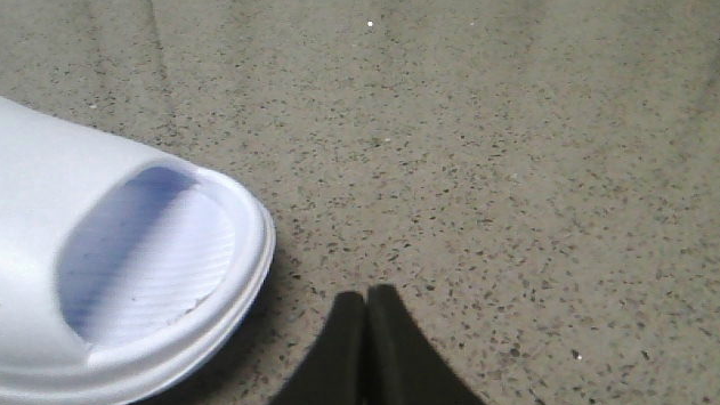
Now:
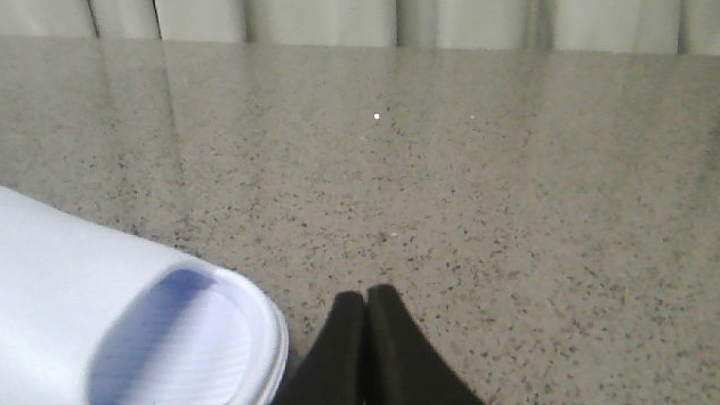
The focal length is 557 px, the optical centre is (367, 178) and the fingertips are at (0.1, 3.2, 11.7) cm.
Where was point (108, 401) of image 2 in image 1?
[84, 297]
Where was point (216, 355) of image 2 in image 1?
[199, 252]
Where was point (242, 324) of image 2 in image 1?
[226, 222]
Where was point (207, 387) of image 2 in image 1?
[188, 282]
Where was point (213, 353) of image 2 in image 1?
[196, 250]
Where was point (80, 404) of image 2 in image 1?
[49, 296]
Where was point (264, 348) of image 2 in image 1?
[248, 245]
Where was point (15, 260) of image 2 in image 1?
out of view
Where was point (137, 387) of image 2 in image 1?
[116, 284]
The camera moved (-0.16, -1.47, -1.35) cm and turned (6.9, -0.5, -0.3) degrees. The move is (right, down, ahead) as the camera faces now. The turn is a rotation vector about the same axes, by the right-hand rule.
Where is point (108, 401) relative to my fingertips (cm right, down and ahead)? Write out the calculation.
Same point in image 1: (84, 297)
Lens distortion: small
Without the rotation = (84, 297) rotated by (-6.9, 0.5, 0.3) degrees = (80, 367)
Disparity in y = 367 - 401 = -34 px
Pixels from centre = 367 - 178 = 189 px
Depth = (focal length * move down - pixels from centre * move ahead) / disparity = (557 * (-1.47) - 189 * (-1.35)) / (-34) = (-818.79 - (-255.15)) / (-34) = -563.64 / (-34) = 16.6 cm
Right of the camera ≈ -7.6 cm
Down from the camera ≈ 6.5 cm
Offset = (right, down, depth) - fingertips = (-7.6, 6.5, 16.6) - (0.1, 3.2, 11.7) = (-7.7, 3.3, 4.9) cm
If I closed now, would that point be between the fingertips? no
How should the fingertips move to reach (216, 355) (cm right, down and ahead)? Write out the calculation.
Same point in image 1: (199, 252)
Lens distortion: small
Without the rotation = (199, 252) rotated by (-6.9, 0.5, 0.3) degrees = (200, 321)
Disparity in y = 321 - 355 = -34 px
Pixels from centre = 321 - 178 = 143 px
Depth = (focal length * move down - pixels from centre * move ahead) / disparity = (557 * (-1.47) - 143 * (-1.35)) / (-34) = (-818.79 - (-193.05)) / (-34) = -625.74 / (-34) = 18.4 cm
Right of the camera = (x - centre x) * depth / focal length = (216 - 367) * 18.4 / 557 = -5.0 cm
Down from the camera = (y - centre y) * depth / focal length = (355 - 178) * 18.4 / 557 = 5.8 cm
Offset = (right, down, depth) - fingertips = (-5.0, 5.8, 18.4) - (0.1, 3.2, 11.7) = (-5.1, 2.6, 6.7) cm
If I closed now, would that point be between the fingertips? no
